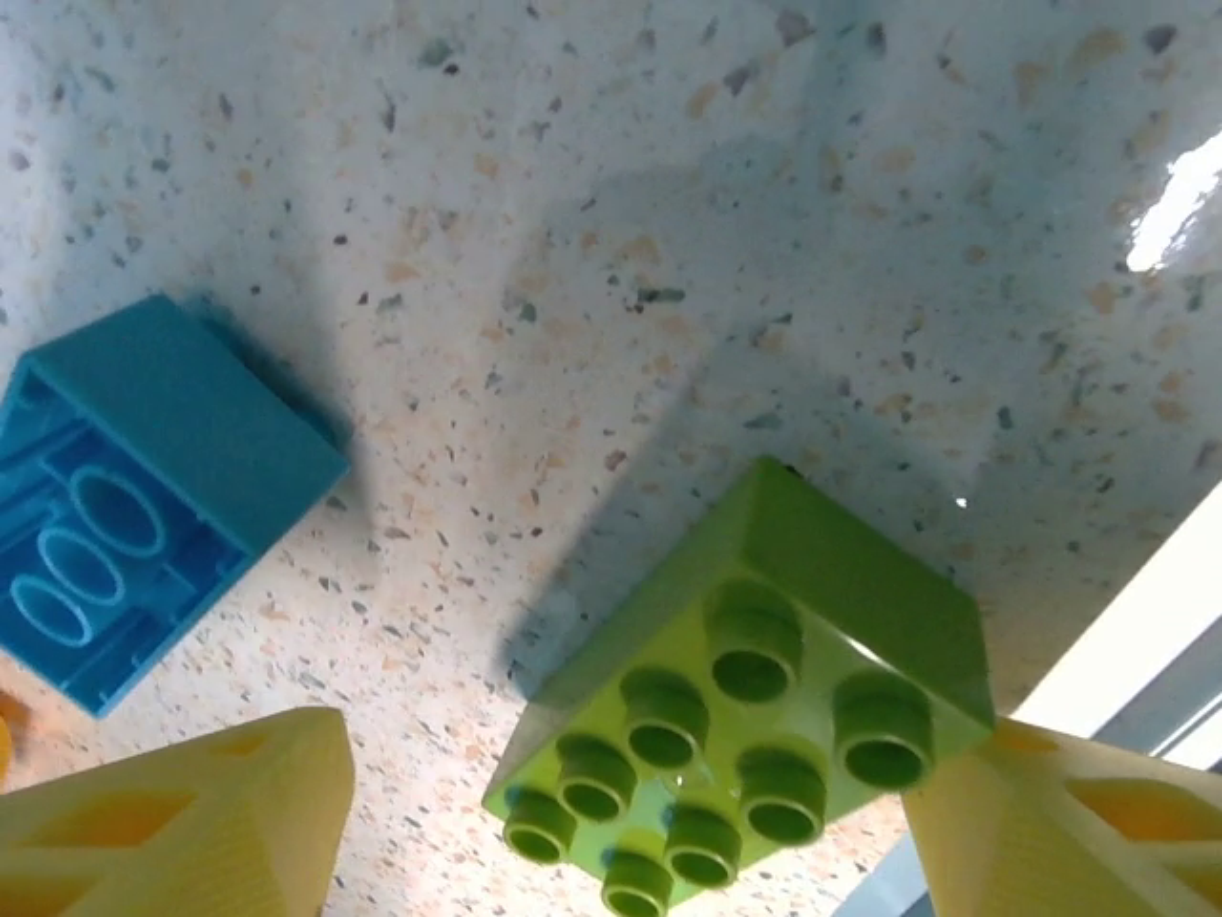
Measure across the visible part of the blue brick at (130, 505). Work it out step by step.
True size ~ 3.1 cm
Endpoints: (10, 385), (221, 596)
Apparent size = sqrt((221 - 10)**2 + (596 - 385)**2) = 298 px
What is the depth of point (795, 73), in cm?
6.3
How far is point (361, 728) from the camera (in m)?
0.142
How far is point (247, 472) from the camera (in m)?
0.087
